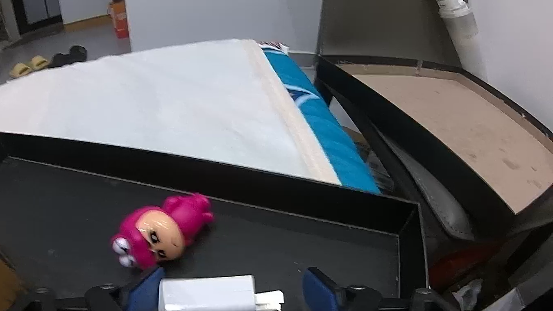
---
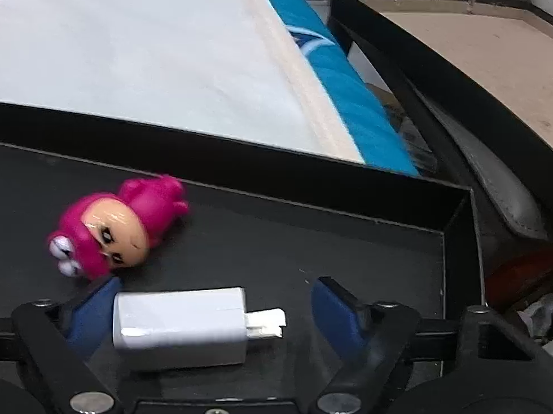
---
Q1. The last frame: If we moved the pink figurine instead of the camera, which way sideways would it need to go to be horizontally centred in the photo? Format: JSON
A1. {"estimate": "right"}

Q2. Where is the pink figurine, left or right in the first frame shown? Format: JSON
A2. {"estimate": "left"}

